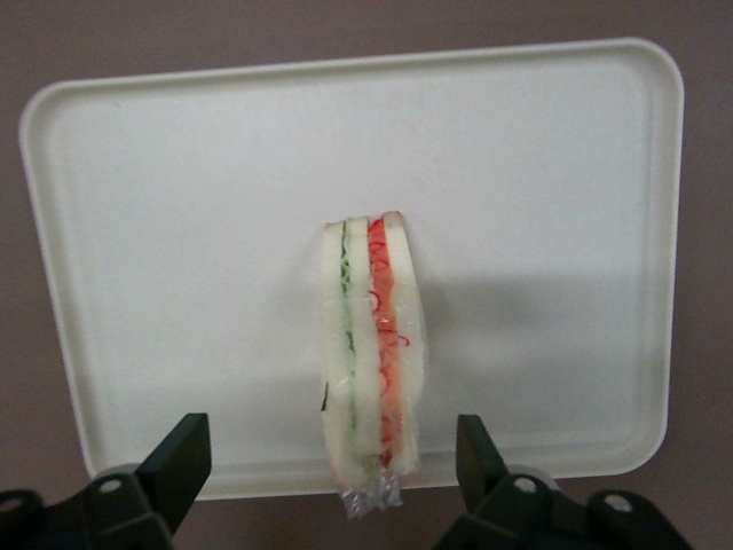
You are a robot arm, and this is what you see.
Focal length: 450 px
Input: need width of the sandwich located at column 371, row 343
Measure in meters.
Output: 0.049 meters.
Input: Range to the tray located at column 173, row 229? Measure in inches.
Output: 10.7 inches.
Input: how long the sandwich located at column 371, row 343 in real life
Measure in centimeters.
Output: 15.3 centimeters.
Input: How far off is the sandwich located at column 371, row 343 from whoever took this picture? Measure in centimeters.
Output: 20.9 centimeters.
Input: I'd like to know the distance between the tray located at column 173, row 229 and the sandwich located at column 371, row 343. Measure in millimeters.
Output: 149 millimeters.
